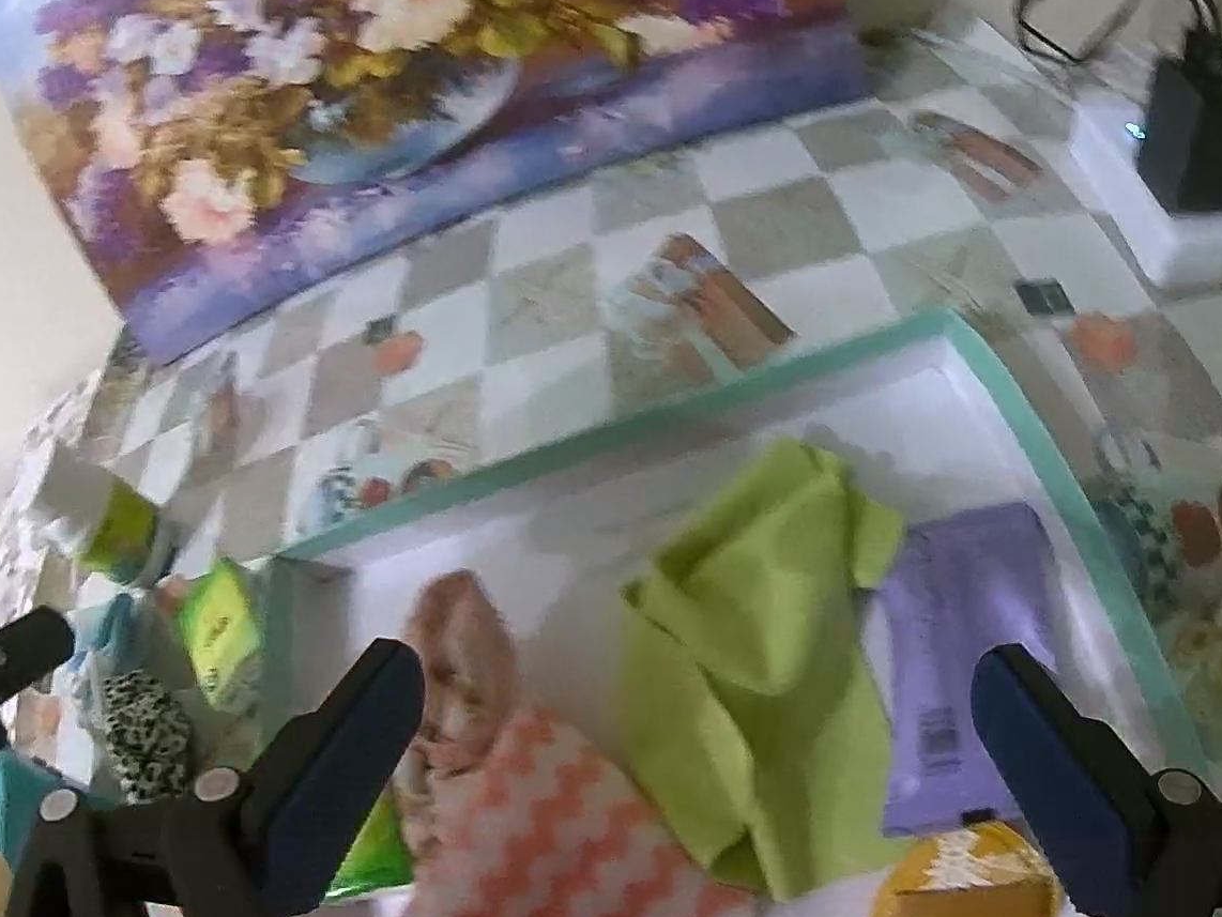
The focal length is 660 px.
If you guide a person sharing the camera's view toward the purple packet at (967, 583) by clock directions, with 12 straight ahead, is it closer to 3 o'clock or 9 o'clock?
[a] 9 o'clock
[b] 3 o'clock
b
Which image direction, left or right, takes a centred tool away from the purple packet at (967, 583)?
[a] left
[b] right
a
